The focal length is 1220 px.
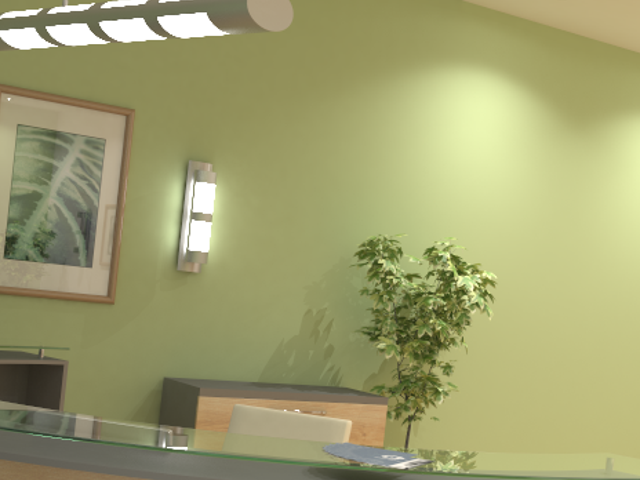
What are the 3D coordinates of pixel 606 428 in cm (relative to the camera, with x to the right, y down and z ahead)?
(195, 128, 814)

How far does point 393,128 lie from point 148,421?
220 centimetres

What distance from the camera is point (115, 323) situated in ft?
21.1

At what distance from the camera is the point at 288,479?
295 centimetres

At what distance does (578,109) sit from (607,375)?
1806 millimetres

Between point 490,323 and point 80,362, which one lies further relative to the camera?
point 490,323

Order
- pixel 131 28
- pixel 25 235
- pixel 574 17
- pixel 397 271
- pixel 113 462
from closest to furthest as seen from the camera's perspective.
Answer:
pixel 113 462, pixel 131 28, pixel 25 235, pixel 397 271, pixel 574 17

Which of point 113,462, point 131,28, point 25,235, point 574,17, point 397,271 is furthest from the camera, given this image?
point 574,17

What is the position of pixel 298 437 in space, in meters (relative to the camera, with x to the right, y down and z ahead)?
(-0.08, 0.76, 4.68)

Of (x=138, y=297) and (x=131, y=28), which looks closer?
(x=131, y=28)

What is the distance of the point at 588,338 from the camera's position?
8.03 meters

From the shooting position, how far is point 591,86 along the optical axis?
26.2 ft

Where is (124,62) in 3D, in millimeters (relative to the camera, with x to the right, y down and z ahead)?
(-973, -888, 6437)

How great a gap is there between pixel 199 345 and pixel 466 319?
1479mm

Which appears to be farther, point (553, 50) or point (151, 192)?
point (553, 50)

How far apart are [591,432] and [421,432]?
1.40 m

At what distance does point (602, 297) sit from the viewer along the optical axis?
8.08 m

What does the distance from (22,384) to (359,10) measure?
2.83m

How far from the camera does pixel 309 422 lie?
15.4 feet

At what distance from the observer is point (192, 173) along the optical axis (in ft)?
21.6

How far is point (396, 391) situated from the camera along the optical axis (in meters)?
6.98

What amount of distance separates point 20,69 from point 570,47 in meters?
3.51

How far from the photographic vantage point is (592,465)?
3.31m
